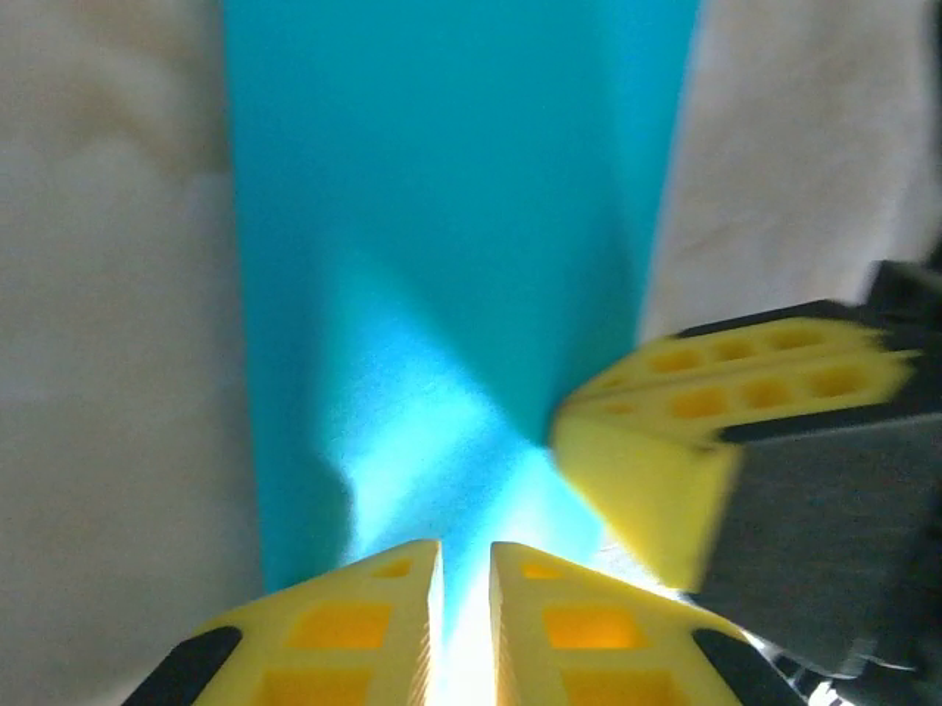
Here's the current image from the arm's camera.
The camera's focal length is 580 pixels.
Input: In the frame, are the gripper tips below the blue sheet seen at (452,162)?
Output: Yes.
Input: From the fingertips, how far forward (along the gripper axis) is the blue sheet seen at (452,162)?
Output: Around 0.026 m.
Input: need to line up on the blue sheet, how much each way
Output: 0.002 m left, 0.060 m up.
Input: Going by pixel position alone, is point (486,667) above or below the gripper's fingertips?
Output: Below.
